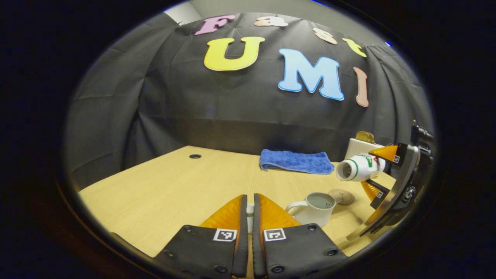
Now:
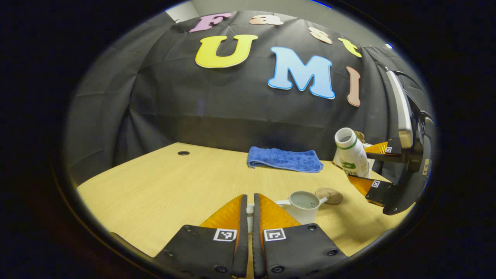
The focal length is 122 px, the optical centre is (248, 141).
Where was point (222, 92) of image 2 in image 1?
[233, 95]
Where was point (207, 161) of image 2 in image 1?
[219, 164]
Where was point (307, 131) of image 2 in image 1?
[318, 133]
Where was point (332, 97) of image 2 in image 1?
[341, 98]
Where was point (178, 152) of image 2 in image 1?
[189, 156]
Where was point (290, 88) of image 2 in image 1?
[300, 90]
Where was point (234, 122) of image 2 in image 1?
[245, 125]
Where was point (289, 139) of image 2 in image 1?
[300, 141]
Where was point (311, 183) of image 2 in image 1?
[323, 185]
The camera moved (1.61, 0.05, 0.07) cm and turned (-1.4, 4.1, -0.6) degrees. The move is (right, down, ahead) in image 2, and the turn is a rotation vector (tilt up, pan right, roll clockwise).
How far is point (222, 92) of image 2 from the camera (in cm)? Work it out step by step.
In image 1: (233, 95)
Lens distortion: too large to triangulate
Estimated depth ≈ 59.0 cm
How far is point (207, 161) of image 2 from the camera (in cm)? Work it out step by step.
In image 1: (219, 164)
Lens distortion: small
Without the rotation = (219, 164) rotated by (1.4, -4.1, 0.6) degrees = (210, 161)
Shift in x = 210 - 207 = 3 px, too small to triangulate
Estimated depth ≈ 48.4 cm
